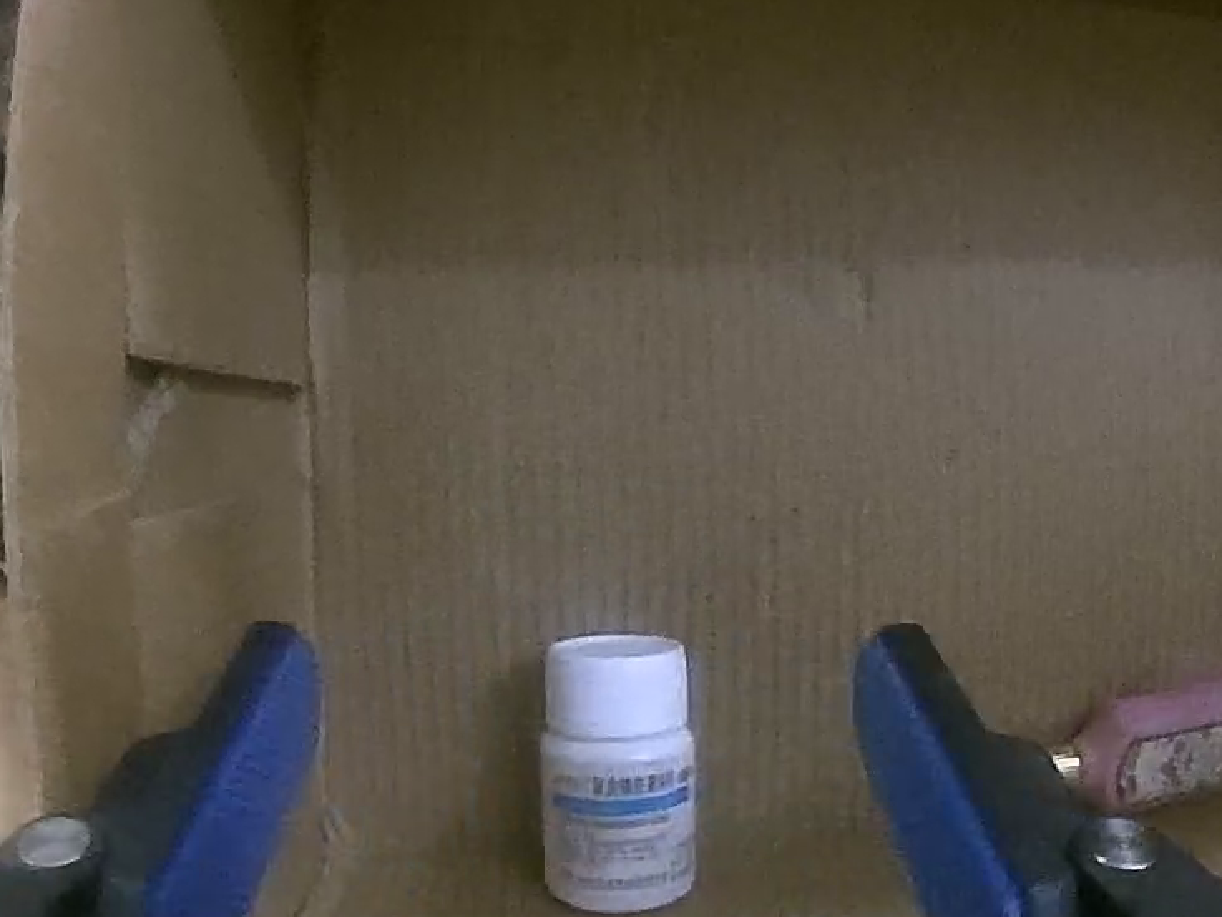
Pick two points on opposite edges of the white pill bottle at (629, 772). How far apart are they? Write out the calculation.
Real span ~ 2.7 cm
Endpoints: (540, 775), (698, 771)
Apparent span = sqrt((698 - 540)**2 + (775 - 771)**2) = 158 px
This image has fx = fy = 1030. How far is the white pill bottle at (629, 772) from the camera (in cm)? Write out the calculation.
Distance = focal length * real span / apparent span = 1030 * 2.7 / 158 = 17.6 cm
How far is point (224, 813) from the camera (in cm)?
8.6
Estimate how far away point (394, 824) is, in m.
0.182
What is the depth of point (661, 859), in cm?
16.5
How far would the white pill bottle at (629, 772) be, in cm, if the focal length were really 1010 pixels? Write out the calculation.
Distance = focal length * real span / apparent span = 1010 * 2.7 / 158 = 17.3 cm
